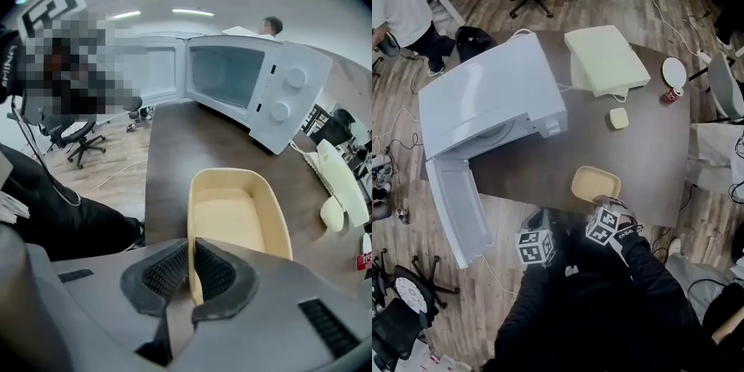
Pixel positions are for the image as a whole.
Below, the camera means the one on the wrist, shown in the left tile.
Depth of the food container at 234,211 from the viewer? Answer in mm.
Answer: About 146 mm
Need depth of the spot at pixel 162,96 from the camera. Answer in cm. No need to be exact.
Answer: About 34 cm
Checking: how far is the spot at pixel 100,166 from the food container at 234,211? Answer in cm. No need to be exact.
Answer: About 155 cm
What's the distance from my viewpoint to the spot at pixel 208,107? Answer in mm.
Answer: About 373 mm
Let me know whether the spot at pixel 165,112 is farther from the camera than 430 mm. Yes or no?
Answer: No
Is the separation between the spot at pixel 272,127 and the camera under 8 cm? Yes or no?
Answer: No
